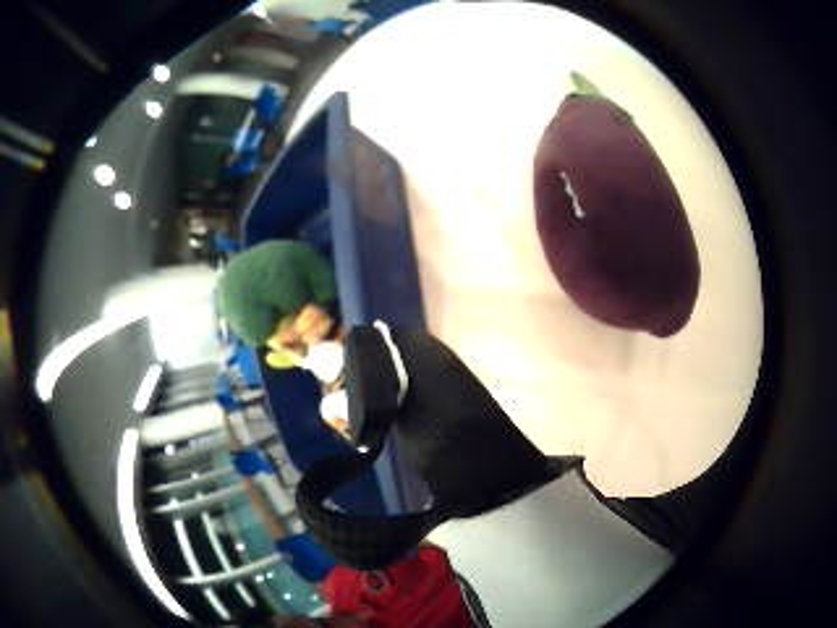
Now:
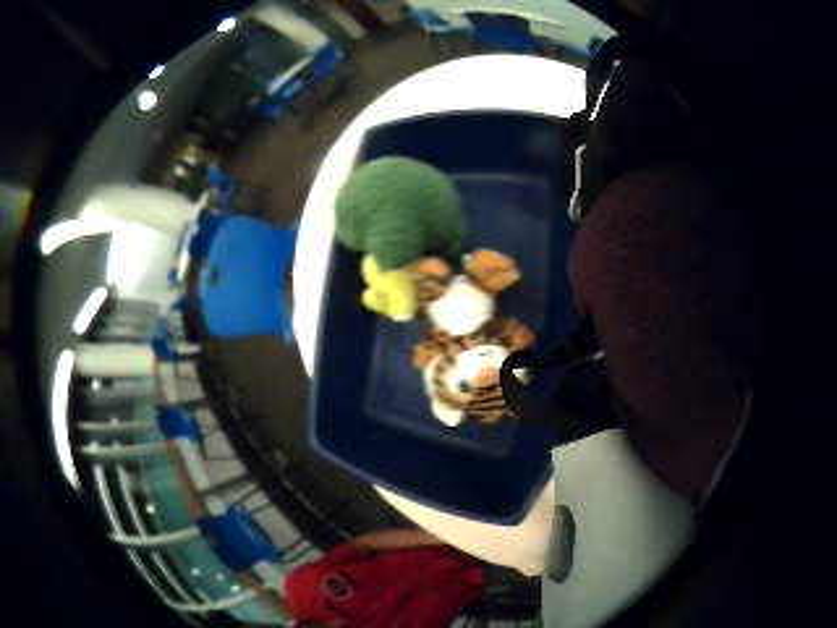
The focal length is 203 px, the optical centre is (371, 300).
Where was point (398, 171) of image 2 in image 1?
[239, 264]
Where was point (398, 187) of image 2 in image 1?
[242, 277]
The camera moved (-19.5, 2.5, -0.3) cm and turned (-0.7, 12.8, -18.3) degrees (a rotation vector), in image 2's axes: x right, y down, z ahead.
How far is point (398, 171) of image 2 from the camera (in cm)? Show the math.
Match in image 1: (239, 264)
Lens distortion: too large to triangulate
Depth by eye ≈ 16.8 cm
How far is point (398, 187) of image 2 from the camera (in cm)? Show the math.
Match in image 1: (242, 277)
Lens distortion: too large to triangulate
Depth by eye ≈ 17.1 cm
